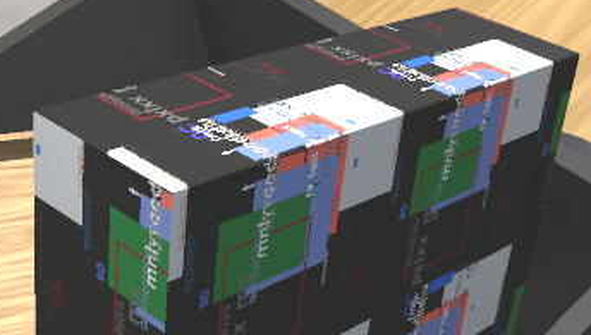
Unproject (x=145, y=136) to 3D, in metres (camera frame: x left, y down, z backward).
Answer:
(0.041, -0.008, -0.303)

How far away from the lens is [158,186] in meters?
0.280

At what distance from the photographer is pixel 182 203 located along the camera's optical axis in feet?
0.922

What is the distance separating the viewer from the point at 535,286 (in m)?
0.502

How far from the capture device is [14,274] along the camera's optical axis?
43.6cm

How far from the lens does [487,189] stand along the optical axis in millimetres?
398

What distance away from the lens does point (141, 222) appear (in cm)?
28.9

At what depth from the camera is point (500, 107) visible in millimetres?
382

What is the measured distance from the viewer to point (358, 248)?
1.146 ft

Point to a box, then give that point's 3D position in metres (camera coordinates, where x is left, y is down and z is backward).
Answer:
(275, 287), at (0.006, 0.035, -0.325)
